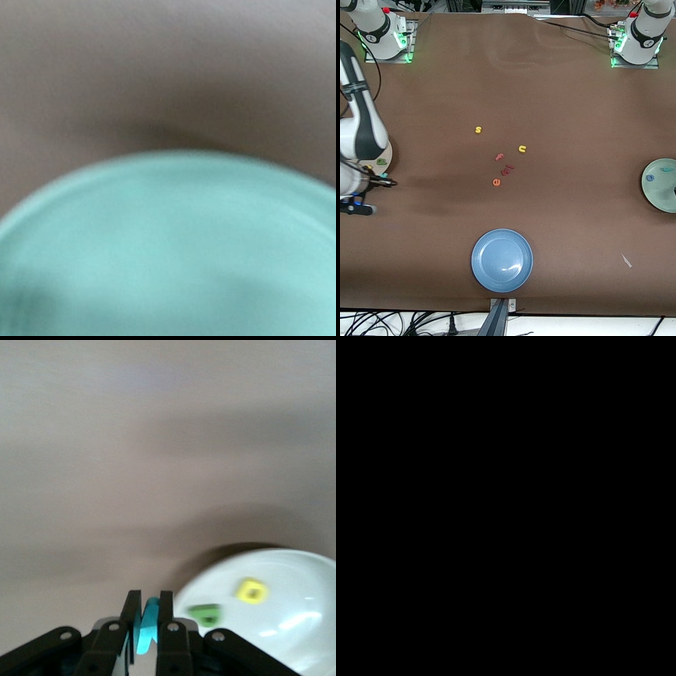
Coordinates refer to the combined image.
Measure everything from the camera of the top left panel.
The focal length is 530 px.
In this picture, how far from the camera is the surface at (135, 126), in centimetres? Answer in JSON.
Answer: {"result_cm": 19.3}
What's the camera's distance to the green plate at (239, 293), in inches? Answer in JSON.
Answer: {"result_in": 7.8}
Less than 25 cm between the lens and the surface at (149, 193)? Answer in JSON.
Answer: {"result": true}
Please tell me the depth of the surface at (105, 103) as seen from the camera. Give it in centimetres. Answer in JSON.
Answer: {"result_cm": 19.3}
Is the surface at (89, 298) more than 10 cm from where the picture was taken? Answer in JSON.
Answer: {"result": true}
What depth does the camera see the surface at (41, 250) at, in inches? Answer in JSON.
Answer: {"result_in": 7.8}
